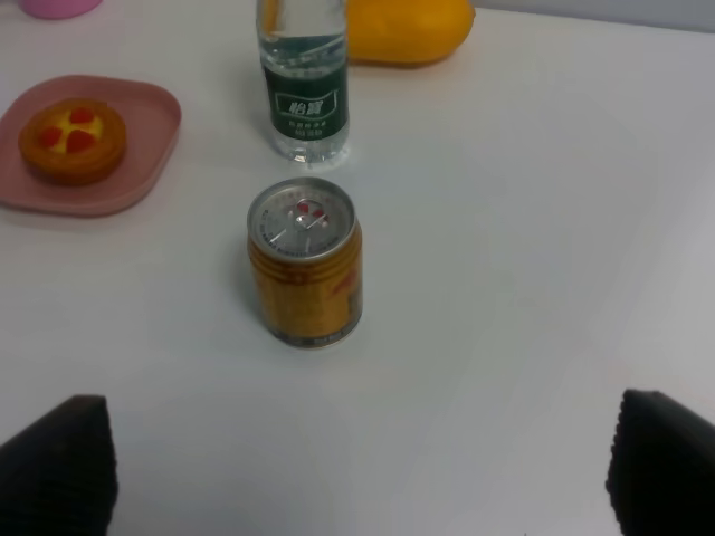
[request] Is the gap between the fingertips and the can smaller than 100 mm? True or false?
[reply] False.
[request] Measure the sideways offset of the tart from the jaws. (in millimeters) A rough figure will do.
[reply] Left: 198 mm.
